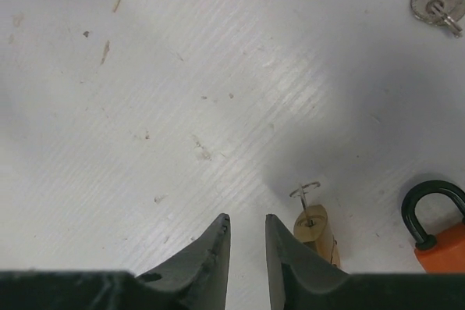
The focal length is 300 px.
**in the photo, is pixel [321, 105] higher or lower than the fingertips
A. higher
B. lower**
A

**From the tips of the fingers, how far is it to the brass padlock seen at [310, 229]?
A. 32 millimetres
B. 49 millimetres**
A

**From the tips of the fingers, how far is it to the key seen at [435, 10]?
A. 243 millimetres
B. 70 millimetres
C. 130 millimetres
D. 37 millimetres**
C

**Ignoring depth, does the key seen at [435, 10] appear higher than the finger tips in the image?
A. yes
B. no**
A

